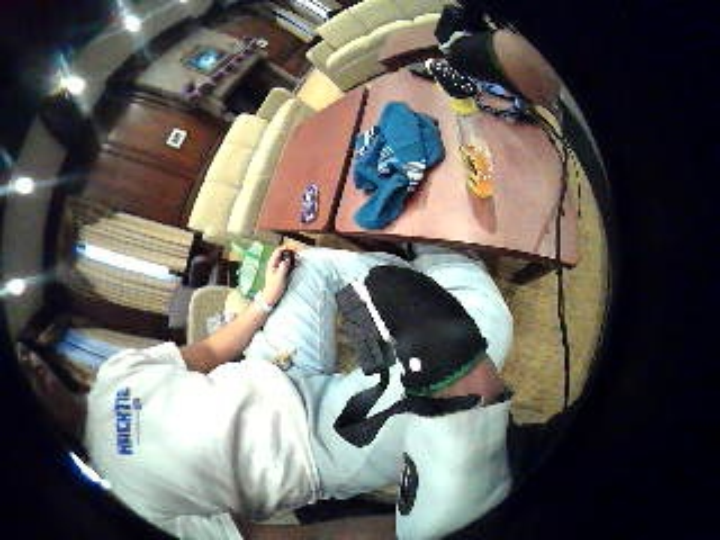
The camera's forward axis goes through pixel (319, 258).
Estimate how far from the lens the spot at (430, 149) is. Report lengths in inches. Maybe 12.1 inches.
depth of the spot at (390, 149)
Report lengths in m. That's 0.355 metres.
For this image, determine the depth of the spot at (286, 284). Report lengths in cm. I'd say 52.6 centimetres.
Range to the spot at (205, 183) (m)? Looks like 1.554 metres.
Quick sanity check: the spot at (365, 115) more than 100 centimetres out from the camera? no
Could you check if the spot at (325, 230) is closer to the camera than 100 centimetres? yes
